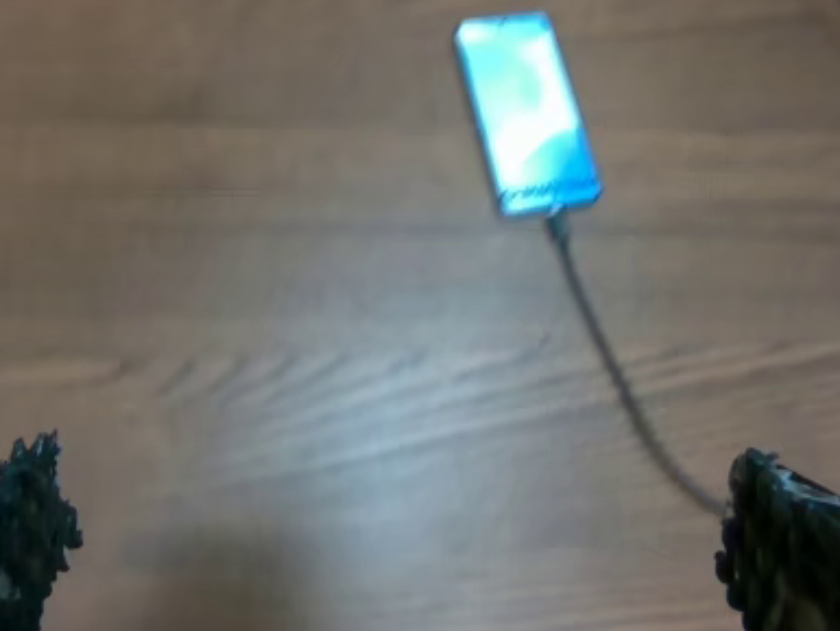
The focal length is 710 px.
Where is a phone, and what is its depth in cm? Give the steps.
Position in the image: (509, 46)
Endpoints: (479, 125), (574, 99)
Size in the image = √((574 − 479)² + (125 − 99)²) = 98 px
True size ≈ 7.6 cm
Distance = focal length × true size / size in the image = 710 × 7.6 / 98 = 55.1 cm
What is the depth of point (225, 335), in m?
0.449
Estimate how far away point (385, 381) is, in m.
0.450
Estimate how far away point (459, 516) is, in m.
0.428
